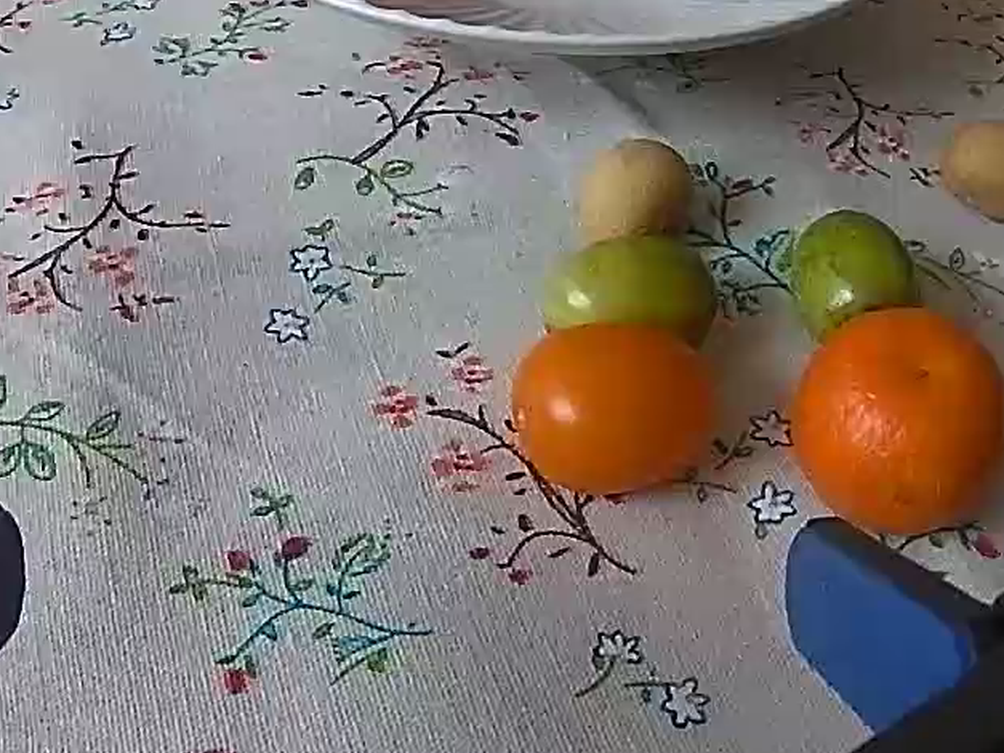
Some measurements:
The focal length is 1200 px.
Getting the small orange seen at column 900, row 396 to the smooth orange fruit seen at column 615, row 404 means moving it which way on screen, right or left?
left

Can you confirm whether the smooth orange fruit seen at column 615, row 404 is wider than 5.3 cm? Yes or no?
No.

